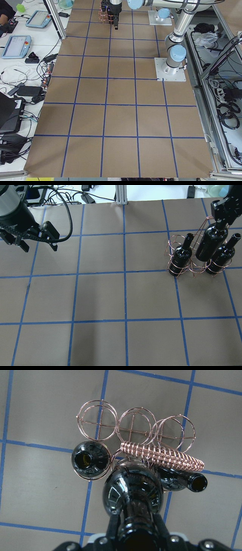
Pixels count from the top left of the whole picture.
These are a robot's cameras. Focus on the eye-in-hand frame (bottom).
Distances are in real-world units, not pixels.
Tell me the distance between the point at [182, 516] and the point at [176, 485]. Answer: roughly 24.9 cm
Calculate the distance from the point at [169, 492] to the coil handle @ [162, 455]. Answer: I'd say 37.3 cm.
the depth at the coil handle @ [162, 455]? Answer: 17.9 cm from the camera.
